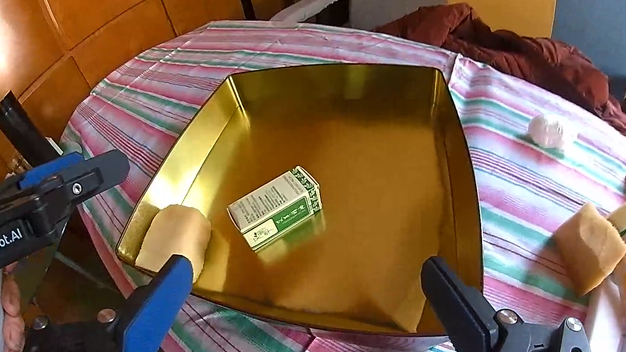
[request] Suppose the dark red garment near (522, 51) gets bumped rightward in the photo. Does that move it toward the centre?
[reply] No
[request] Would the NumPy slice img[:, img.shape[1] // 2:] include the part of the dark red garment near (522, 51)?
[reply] Yes
